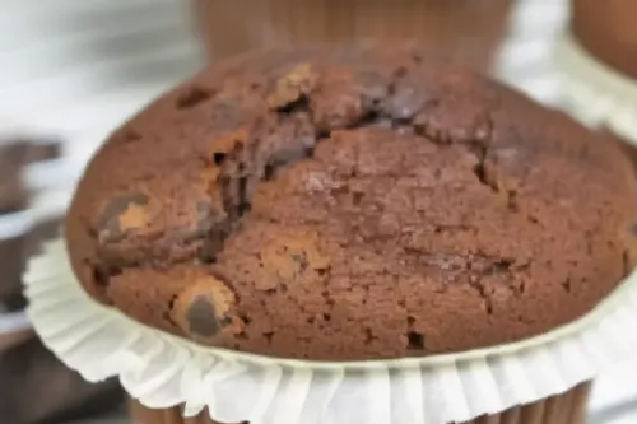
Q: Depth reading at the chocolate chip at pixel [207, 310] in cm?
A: 22.2 cm.
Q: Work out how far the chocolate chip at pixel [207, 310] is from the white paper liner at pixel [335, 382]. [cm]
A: 1.7 cm.
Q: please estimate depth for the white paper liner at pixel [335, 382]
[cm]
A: 22.2 cm.
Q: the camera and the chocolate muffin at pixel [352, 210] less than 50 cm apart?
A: Yes.
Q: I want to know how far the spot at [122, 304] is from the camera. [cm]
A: 23.0 cm.
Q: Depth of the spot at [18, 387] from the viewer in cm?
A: 26.0 cm.
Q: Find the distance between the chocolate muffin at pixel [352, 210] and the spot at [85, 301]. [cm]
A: 3.7 cm.
